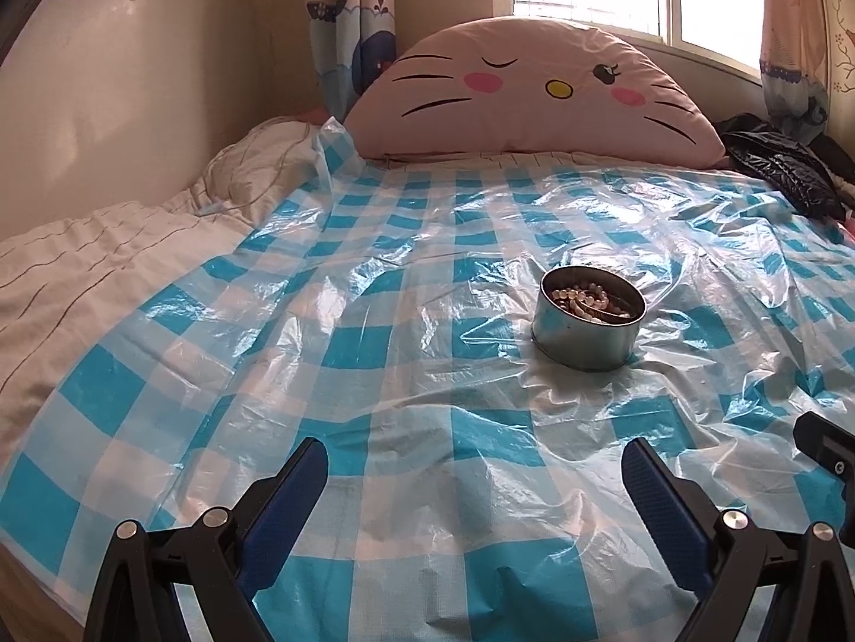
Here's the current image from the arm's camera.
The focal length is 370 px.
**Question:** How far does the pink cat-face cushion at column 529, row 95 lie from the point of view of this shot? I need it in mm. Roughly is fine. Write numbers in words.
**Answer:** seven hundred eighty-two millimetres

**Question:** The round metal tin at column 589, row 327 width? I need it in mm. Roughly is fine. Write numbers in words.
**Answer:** ninety millimetres

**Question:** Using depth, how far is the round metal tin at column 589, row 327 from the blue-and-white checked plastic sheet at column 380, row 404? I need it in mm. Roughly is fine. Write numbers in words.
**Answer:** one hundred sixty-eight millimetres

